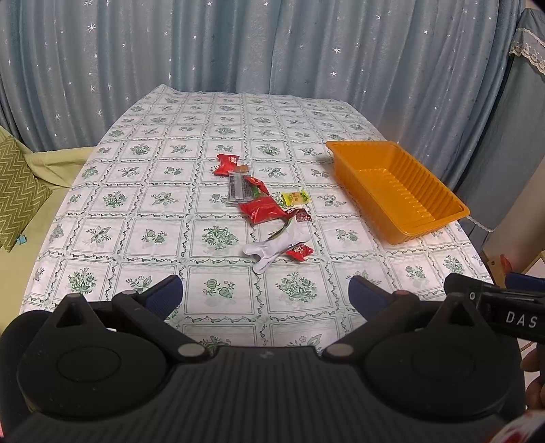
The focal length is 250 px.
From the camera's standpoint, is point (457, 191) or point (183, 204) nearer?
point (183, 204)

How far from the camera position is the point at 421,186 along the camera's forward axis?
0.490 metres

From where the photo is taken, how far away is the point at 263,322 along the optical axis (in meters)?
0.287

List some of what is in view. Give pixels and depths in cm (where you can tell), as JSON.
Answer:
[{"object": "large red packet", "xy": [262, 211], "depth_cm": 39.4}, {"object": "floral tablecloth", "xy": [159, 198], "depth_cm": 42.7}, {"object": "green zigzag cushion", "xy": [16, 191]}, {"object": "small red candy", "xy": [299, 253], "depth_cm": 34.8}, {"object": "empty orange tray", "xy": [422, 218]}, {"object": "clear-wrapped bar", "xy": [239, 186]}]

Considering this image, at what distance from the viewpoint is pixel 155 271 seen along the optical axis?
12.65 inches

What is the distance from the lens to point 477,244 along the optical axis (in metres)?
1.187

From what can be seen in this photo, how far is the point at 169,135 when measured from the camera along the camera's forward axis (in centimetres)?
58.8

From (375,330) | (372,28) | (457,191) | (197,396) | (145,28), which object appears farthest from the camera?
(457,191)

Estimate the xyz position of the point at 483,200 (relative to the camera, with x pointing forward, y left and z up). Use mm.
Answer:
(1034, -1220, 84)

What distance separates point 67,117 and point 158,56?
0.547 metres

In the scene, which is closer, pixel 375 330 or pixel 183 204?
pixel 375 330

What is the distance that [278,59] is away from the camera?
0.846 metres

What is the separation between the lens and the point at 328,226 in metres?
0.417

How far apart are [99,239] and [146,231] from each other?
0.084 metres

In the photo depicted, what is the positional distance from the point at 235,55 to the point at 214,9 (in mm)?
217

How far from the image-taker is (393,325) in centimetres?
7.1

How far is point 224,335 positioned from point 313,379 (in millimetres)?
249

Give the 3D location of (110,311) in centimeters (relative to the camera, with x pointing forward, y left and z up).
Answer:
(8.3, 6.2, -3.8)
